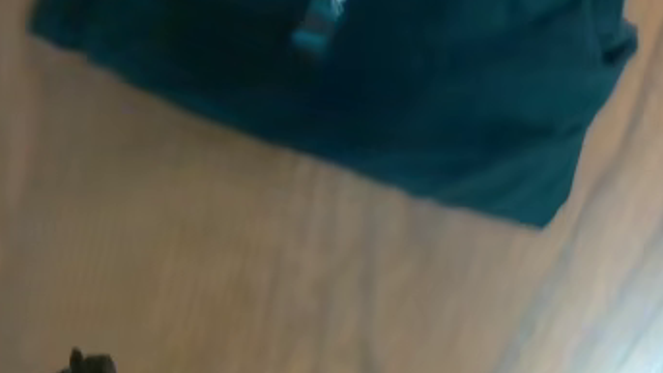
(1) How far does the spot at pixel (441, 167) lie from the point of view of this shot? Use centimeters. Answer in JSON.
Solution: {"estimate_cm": 21.4}
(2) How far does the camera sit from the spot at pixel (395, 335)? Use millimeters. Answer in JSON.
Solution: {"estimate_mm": 245}
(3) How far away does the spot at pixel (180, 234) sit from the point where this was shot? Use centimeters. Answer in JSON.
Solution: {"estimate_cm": 26.8}
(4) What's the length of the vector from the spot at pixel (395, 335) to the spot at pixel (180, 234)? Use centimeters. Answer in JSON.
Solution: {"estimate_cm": 9.8}
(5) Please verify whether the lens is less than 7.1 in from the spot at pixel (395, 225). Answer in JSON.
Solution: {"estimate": false}
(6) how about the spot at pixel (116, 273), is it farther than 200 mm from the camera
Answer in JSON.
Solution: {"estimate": true}
